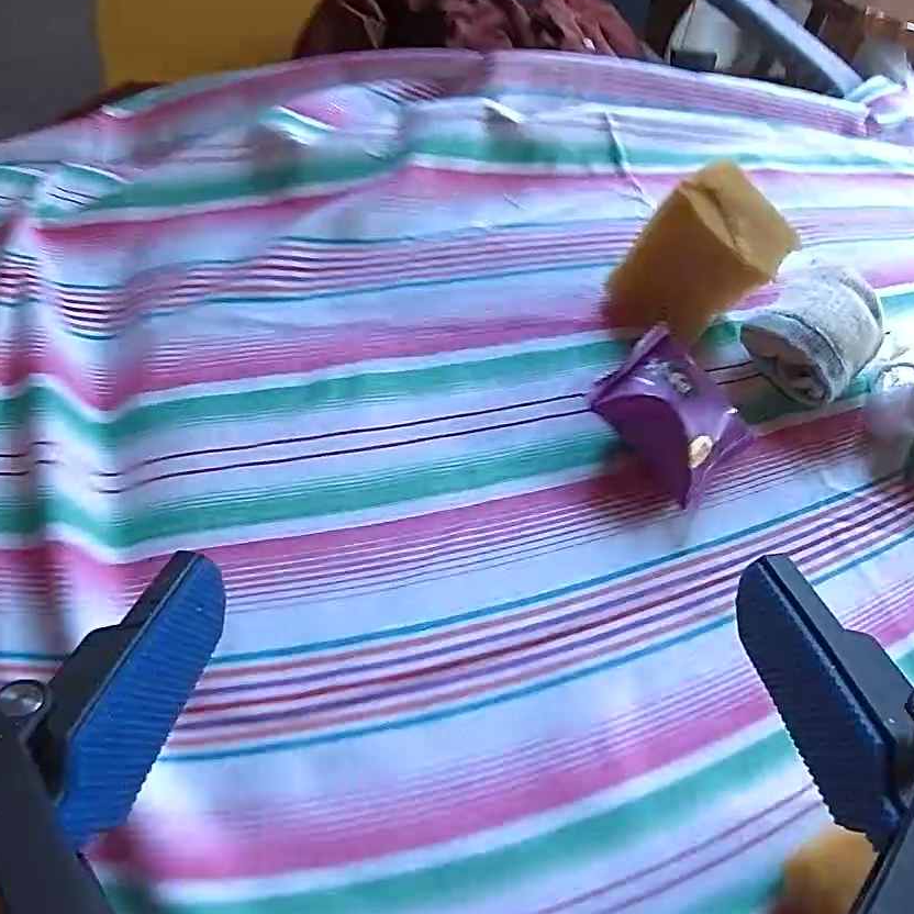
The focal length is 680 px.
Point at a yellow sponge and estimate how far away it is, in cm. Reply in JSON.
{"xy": [714, 243], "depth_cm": 25.7}
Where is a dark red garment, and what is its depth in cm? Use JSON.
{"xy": [390, 4], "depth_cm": 53.3}
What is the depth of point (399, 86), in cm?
39.2
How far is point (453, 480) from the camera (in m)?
0.245
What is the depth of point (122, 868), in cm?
13.7
